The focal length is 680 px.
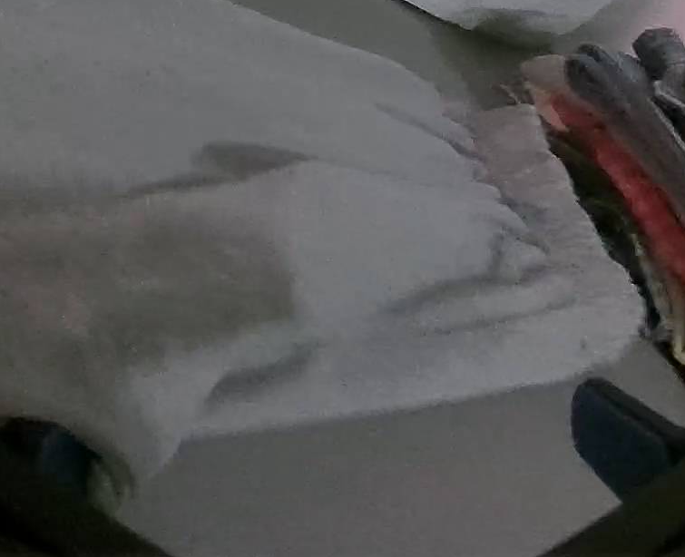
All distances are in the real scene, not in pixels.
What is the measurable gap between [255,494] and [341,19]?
368mm

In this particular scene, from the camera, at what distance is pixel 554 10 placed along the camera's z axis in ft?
2.085

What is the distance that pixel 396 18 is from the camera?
1.729 ft

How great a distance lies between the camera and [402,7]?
0.556 meters

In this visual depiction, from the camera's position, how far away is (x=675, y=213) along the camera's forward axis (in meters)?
0.391

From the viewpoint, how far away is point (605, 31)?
0.708 metres

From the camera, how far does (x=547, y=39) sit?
676 millimetres

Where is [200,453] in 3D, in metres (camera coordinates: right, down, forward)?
(-0.042, 0.052, 0.192)

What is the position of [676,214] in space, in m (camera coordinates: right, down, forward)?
(0.212, -0.037, 0.388)

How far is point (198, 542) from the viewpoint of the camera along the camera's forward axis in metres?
0.171

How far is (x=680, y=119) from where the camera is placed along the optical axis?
415 mm

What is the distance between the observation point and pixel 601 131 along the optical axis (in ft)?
1.375

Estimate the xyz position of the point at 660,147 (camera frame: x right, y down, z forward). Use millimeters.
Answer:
(202, -80, 386)
